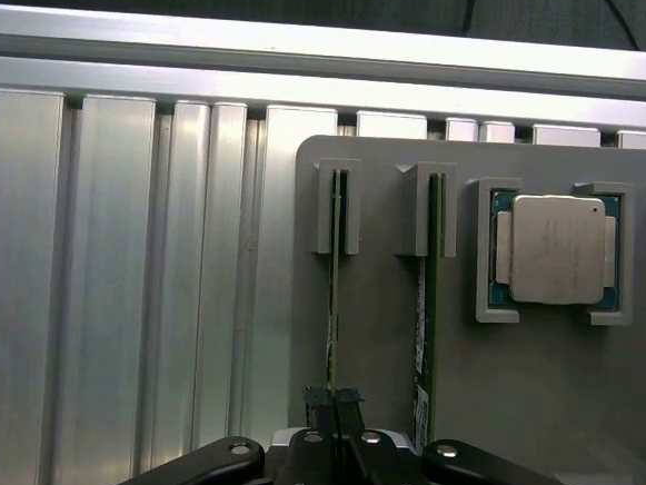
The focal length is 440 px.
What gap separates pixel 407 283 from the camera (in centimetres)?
18.5

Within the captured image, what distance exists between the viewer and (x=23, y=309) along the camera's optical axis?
0.181 m

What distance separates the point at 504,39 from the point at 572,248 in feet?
3.507

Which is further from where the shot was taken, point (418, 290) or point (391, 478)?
point (418, 290)

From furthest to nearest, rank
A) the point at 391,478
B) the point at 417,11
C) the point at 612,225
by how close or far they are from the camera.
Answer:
1. the point at 417,11
2. the point at 612,225
3. the point at 391,478

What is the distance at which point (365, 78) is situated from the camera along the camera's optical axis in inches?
7.74

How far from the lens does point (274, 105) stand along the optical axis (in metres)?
0.191

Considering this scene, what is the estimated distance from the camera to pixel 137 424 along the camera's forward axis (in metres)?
0.183

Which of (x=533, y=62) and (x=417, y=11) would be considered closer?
(x=533, y=62)

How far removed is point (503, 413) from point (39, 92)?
0.242 m

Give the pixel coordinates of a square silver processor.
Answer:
(555, 249)

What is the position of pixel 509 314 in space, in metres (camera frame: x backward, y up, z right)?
(-0.176, -0.029, 0.074)

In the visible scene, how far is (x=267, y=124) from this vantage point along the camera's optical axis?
189 millimetres

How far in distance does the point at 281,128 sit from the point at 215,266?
0.218 feet

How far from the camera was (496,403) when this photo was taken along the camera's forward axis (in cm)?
18.6

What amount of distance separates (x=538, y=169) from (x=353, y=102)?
86mm

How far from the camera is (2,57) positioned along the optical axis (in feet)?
0.600

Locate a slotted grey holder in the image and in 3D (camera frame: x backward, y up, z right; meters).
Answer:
(383, 344), at (-0.184, -0.042, 0.025)

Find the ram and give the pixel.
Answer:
[334,289]

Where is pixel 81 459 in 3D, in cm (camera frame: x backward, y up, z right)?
(-18.2, -9.2, -10.3)
